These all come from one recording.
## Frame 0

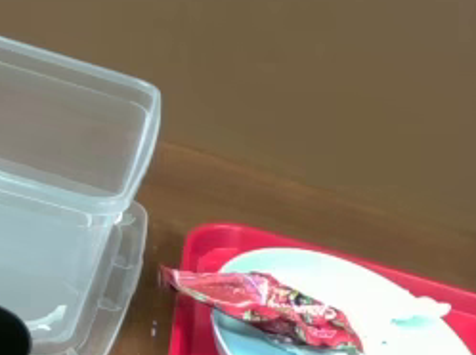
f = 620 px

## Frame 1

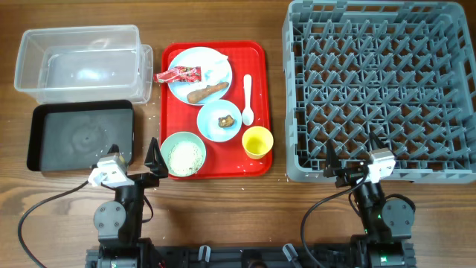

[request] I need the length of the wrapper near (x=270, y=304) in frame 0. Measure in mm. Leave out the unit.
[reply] 111
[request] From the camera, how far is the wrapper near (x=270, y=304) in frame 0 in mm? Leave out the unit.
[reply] 372
